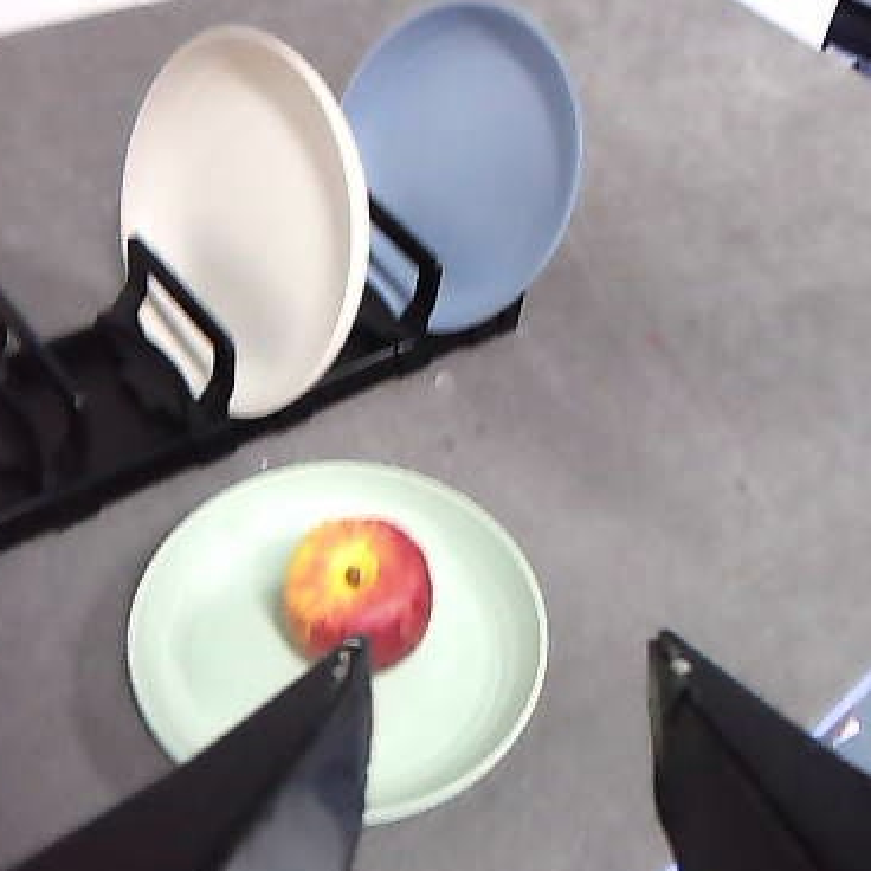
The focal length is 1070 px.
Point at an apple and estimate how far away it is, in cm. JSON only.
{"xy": [356, 581], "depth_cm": 49.6}
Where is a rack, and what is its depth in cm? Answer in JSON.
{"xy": [17, 453], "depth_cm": 56.7}
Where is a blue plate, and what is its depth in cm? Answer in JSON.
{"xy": [460, 102], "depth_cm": 68.0}
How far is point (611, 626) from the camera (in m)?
0.582
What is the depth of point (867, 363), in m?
0.766
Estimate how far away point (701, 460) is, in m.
0.675
